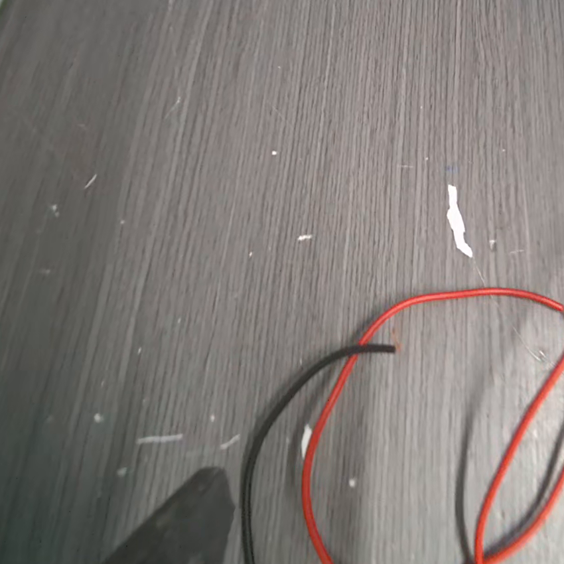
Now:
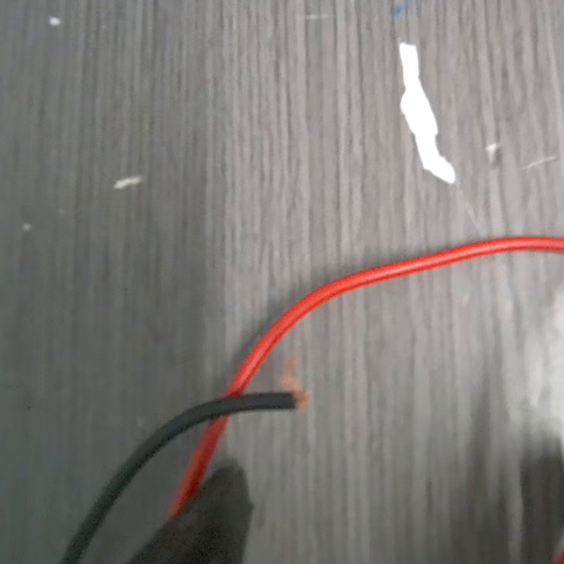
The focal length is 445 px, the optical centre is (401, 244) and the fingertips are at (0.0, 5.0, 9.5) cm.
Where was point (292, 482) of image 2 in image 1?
[378, 403]
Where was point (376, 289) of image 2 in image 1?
[429, 305]
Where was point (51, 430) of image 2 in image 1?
[253, 361]
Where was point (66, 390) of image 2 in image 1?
[263, 341]
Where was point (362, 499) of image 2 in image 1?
[414, 417]
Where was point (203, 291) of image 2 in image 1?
[339, 297]
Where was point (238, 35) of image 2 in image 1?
[367, 171]
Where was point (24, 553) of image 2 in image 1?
[232, 426]
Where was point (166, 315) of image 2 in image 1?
[319, 307]
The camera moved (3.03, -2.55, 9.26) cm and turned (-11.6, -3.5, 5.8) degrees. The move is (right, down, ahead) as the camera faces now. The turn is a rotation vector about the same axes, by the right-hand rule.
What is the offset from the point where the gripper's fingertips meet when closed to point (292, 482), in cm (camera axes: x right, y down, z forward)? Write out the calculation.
Same point in image 1: (378, 403)
Lens distortion: small
Without the rotation = (378, 403) rotated by (11.6, 3.5, -5.8) degrees = (417, 307)
Parallax in y = 307 - 482 = -175 px
Pixels from centre = 307 - 244 = 63 px
Depth = (focal length * move down - pixels from centre * move ahead) / parallax = (445 * (-2.55) - 63 * 9.26) / (-175) = (-1134.75 - 583.38) / (-175) = -1718.13 / (-175) = 9.8 cm
Right of the camera ~ -2.4 cm
Down from the camera ~ 4.9 cm
From the fingertips = (right, down, depth) - fingertips = (-2.4, 4.9, 9.8) - (0.0, 5.0, 9.5) = (-2.4, -0.1, 0.3) cm
If I closed now, would that point be between the fingertips? maybe
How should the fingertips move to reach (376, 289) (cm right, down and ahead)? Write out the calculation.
Same point in image 1: (429, 305)
Lens distortion: small
Without the rotation = (429, 305) rotated by (11.6, 3.5, -5.8) degrees = (458, 210)
Parallax in x = 458 - 376 = 82 px
Pixels from centre = 458 - 401 = 57 px
Depth = (focal length * move right - pixels from centre * move ahead) / parallax = (445 * 3.03 - 57 * 9.26) / 82 = (1348.35 - 527.82) / 82 = 820.53 / 82 = 10.0 cm
Right of the camera = (x - centre x) * depth / focal length = (376 - 401) * 10.0 / 445 = -0.6 cm
Down from the camera = (y - centre y) * depth / focal length = (289 - 244) * 10.0 / 445 = 1.0 cm
From the fingertips = (right, down, depth) - fingertips = (-0.6, 1.0, 10.0) - (0.0, 5.0, 9.5) = (-0.6, -4.0, 0.5) cm
If I closed now, would that point be between the fingertips? no
